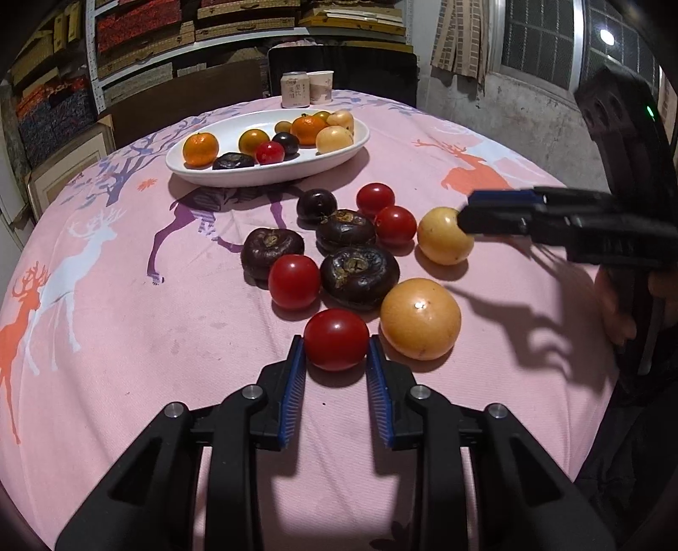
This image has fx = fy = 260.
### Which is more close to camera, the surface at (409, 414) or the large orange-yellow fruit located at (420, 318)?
The surface at (409, 414)

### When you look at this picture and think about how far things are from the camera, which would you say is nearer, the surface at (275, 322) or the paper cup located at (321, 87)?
The surface at (275, 322)

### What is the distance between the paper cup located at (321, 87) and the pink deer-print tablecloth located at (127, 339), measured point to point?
Approx. 25 inches

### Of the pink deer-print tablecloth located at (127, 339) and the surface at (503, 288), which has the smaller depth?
The pink deer-print tablecloth located at (127, 339)

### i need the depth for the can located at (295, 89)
Approx. 18 inches

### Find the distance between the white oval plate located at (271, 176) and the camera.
Approx. 8 inches

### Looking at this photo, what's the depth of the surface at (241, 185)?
Approx. 9 inches

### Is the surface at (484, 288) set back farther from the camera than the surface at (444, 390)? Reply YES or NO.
YES

